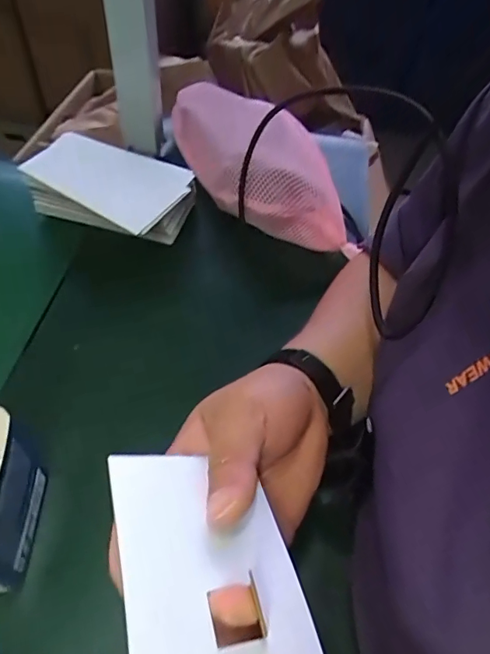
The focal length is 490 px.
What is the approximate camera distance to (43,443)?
1.328ft

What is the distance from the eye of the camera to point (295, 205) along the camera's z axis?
488mm

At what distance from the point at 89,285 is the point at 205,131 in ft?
0.689

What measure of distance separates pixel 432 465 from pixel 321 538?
0.104m

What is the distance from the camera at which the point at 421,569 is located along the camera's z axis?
0.804 ft

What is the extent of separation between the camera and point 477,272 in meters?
0.249

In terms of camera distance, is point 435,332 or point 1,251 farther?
point 1,251

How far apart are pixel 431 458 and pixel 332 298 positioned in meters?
0.170

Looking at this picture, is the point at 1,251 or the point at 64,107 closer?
the point at 1,251

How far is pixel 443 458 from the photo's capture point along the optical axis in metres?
0.251

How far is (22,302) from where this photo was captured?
0.541 meters

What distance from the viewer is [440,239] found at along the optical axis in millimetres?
282

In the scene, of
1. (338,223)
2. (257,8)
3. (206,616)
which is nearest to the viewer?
(206,616)

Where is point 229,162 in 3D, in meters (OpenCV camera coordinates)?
(-0.016, -0.168, 0.498)

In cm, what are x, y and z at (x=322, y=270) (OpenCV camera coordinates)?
(7.8, -5.7, 49.1)

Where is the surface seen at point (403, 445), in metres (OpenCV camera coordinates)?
(0.090, 0.068, 0.279)

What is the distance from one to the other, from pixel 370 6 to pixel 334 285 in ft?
2.652

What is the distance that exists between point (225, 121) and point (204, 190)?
79mm

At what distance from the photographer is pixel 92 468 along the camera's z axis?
0.420 metres

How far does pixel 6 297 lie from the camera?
531 millimetres

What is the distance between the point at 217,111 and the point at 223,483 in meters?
0.449

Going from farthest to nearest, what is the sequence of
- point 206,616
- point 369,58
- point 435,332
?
point 369,58
point 435,332
point 206,616

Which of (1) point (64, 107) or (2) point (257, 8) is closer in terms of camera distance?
(2) point (257, 8)
